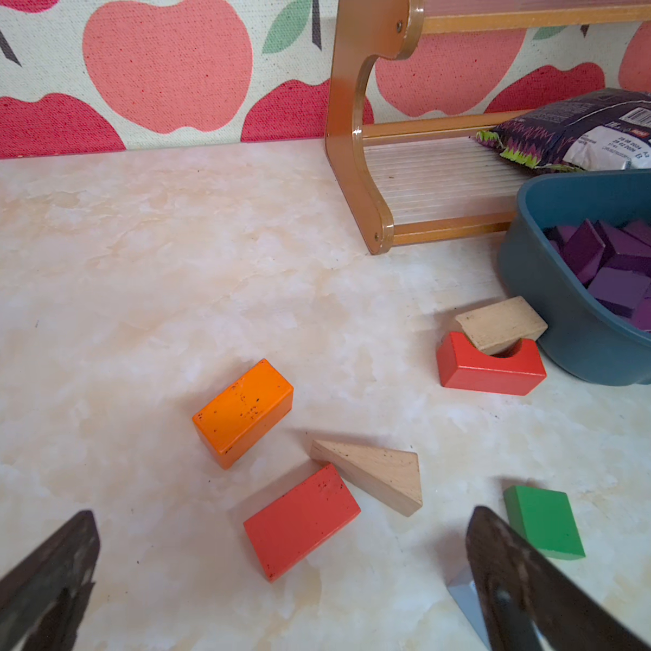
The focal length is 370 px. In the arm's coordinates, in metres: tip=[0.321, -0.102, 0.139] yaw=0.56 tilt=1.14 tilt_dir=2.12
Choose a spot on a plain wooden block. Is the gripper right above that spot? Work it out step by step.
Plain wooden block: at (499, 330)
Where the gripper would land: (276, 574)
Error right in the image ~ 0.157 m
Error up in the image ~ 0.132 m
Image right, in the arm's axes = (cos(yaw), sin(yaw)) = (cos(0.56), sin(0.56)) = (0.847, 0.531)
Image up, in the arm's axes = (-sin(yaw), cos(yaw)) = (-0.531, 0.847)
Move = error right * image right + error up * image up = 0.157 * (0.847, 0.531) + 0.132 * (-0.531, 0.847) = (0.063, 0.195) m
Goal = tip + move = (0.321, -0.102) + (0.063, 0.195) = (0.384, 0.093) m
Distance to move = sqrt(0.063**2 + 0.195**2) = 0.205 m
Lined up (within 0.02 m)? 0.205 >= 0.02, so no
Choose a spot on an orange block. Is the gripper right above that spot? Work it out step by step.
Orange block: at (242, 411)
Where the gripper would land: (276, 574)
Error right in the image ~ -0.020 m
Error up in the image ~ 0.076 m
Image right, in the arm's axes = (cos(yaw), sin(yaw)) = (cos(0.56), sin(0.56)) = (0.847, 0.531)
Image up, in the arm's axes = (-sin(yaw), cos(yaw)) = (-0.531, 0.847)
Move = error right * image right + error up * image up = -0.020 * (0.847, 0.531) + 0.076 * (-0.531, 0.847) = (-0.057, 0.054) m
Goal = tip + move = (0.321, -0.102) + (-0.057, 0.054) = (0.264, -0.048) m
Distance to move = sqrt((-0.057)**2 + 0.054**2) = 0.079 m
Lined up (within 0.02 m)? 0.079 >= 0.02, so no
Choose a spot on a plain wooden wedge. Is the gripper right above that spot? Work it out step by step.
Plain wooden wedge: at (375, 473)
Where the gripper would land: (276, 574)
Error right in the image ~ 0.055 m
Error up in the image ~ 0.041 m
Image right, in the arm's axes = (cos(yaw), sin(yaw)) = (cos(0.56), sin(0.56)) = (0.847, 0.531)
Image up, in the arm's axes = (-sin(yaw), cos(yaw)) = (-0.531, 0.847)
Move = error right * image right + error up * image up = 0.055 * (0.847, 0.531) + 0.041 * (-0.531, 0.847) = (0.025, 0.064) m
Goal = tip + move = (0.321, -0.102) + (0.025, 0.064) = (0.346, -0.038) m
Distance to move = sqrt(0.025**2 + 0.064**2) = 0.069 m
Lined up (within 0.02 m)? 0.069 >= 0.02, so no
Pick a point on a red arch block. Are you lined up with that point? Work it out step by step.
Red arch block: at (491, 367)
Where the gripper would land: (276, 574)
Error right in the image ~ 0.142 m
Error up in the image ~ 0.104 m
Image right, in the arm's axes = (cos(yaw), sin(yaw)) = (cos(0.56), sin(0.56)) = (0.847, 0.531)
Image up, in the arm's axes = (-sin(yaw), cos(yaw)) = (-0.531, 0.847)
Move = error right * image right + error up * image up = 0.142 * (0.847, 0.531) + 0.104 * (-0.531, 0.847) = (0.065, 0.163) m
Goal = tip + move = (0.321, -0.102) + (0.065, 0.163) = (0.386, 0.061) m
Distance to move = sqrt(0.065**2 + 0.163**2) = 0.175 m
Lined up (within 0.02 m)? 0.175 >= 0.02, so no
